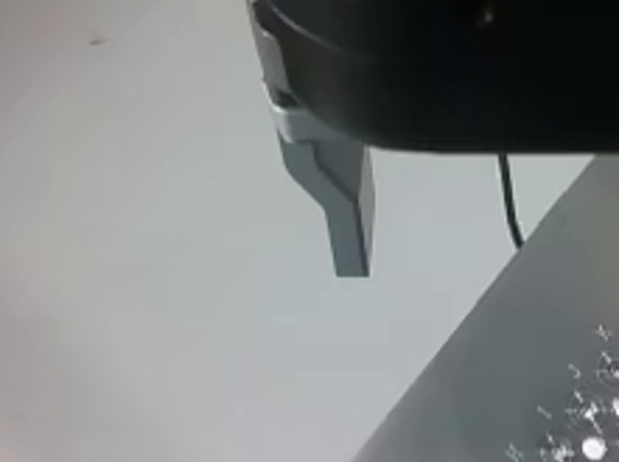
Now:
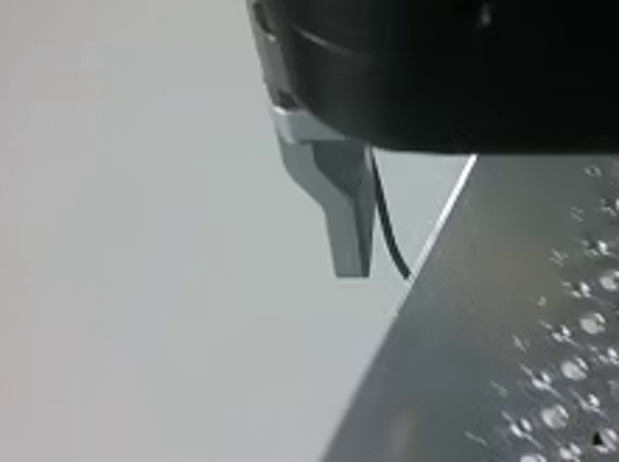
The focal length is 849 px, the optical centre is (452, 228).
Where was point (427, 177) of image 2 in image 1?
[547, 162]
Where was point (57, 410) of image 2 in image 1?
[195, 313]
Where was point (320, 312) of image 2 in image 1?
[426, 270]
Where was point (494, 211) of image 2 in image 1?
[604, 203]
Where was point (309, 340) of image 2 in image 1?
[412, 293]
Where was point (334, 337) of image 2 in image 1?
[434, 294]
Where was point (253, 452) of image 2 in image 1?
[345, 382]
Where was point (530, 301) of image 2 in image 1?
out of view
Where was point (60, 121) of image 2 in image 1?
[240, 69]
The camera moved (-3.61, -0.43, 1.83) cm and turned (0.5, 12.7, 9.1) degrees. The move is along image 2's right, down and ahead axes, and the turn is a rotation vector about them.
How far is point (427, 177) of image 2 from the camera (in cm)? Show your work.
Match in image 1: (547, 162)
Lens distortion: small
With the camera's turn undone = (547, 162) rotated by (-0.5, -12.7, -9.1) degrees = (348, 170)
Shift in x = 348 - 427 = -79 px
Pixels from centre = 348 - 452 = -104 px
Depth = (focal length · move right - pixels from centre · move ahead) / shift = (849 · (-3.61) - (-104) · 1.83) / (-79) = (-3064.89 - (-190.32)) / (-79) = -2874.57 / (-79) = 36.4 cm
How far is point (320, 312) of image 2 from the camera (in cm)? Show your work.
Match in image 1: (426, 270)
Lens distortion: small
With the camera's turn undone = (426, 270) rotated by (-0.5, -12.7, -9.1) degrees = (242, 298)
Shift in x = 242 - 320 = -78 px
Pixels from centre = 242 - 452 = -210 px
Depth = (focal length · move right - pixels from centre · move ahead) / shift = (849 · (-3.61) - (-210) · 1.83) / (-78) = (-3064.89 - (-384.3)) / (-78) = -2680.59 / (-78) = 34.4 cm
